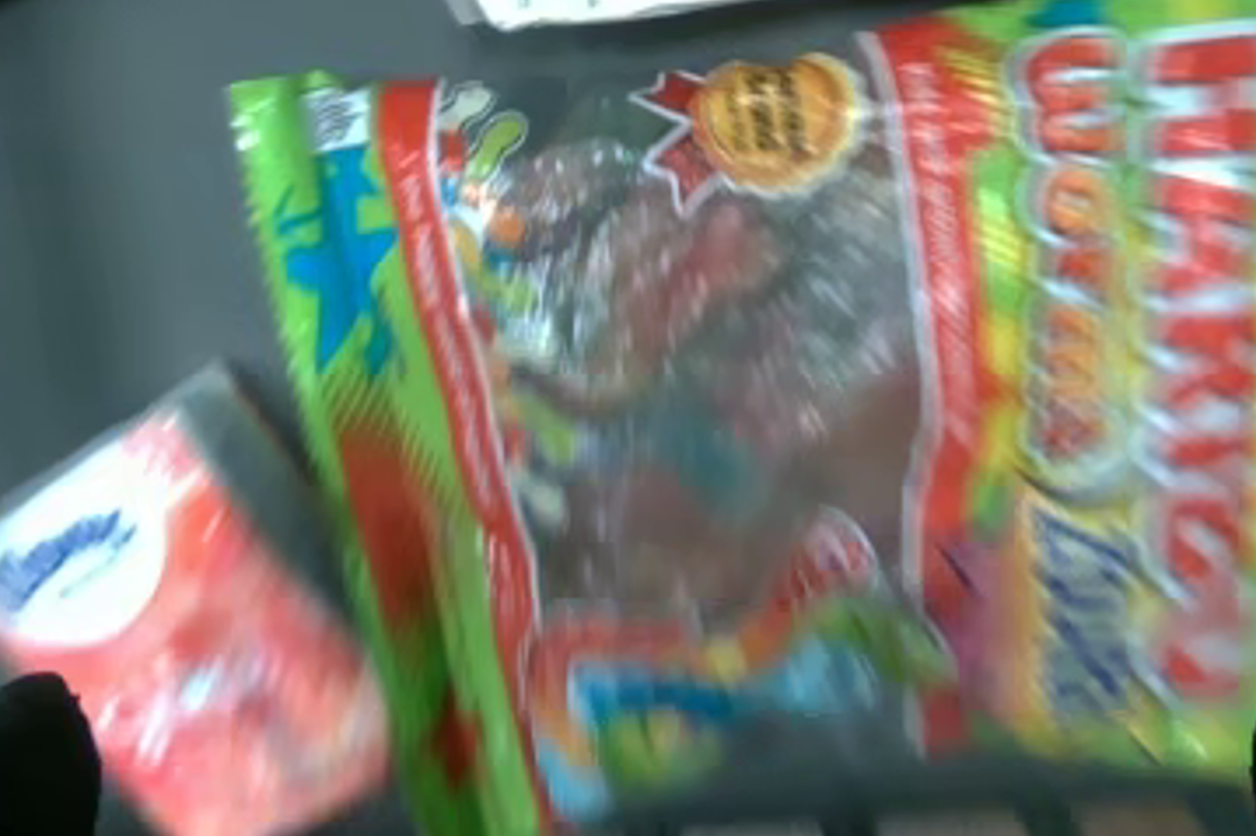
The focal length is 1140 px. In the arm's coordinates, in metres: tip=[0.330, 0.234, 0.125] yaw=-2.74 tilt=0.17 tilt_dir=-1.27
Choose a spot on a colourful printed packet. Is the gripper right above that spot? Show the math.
Colourful printed packet: at (855, 365)
Going straight down, the gripper lands at: (669, 402)
Error right in the picture ~ 0.027 m
Error up in the picture ~ 0.006 m
Picture right, in the arm's axes = (cos(yaw), sin(yaw)) = (cos(-2.74), sin(-2.74)) = (-0.920, -0.391)
Picture up, in the arm's axes = (-sin(yaw), cos(yaw)) = (0.391, -0.920)
Move = error right * picture right + error up * picture up = 0.027 * (-0.920, -0.391) + 0.006 * (0.391, -0.920) = (-0.022, -0.016) m
Goal = tip + move = (0.330, 0.234) + (-0.022, -0.016) = (0.308, 0.218) m
Distance to move = sqrt((-0.022)**2 + (-0.016)**2) = 0.027 m
Lined up (within 0.02 m)? 0.027 >= 0.02, so no
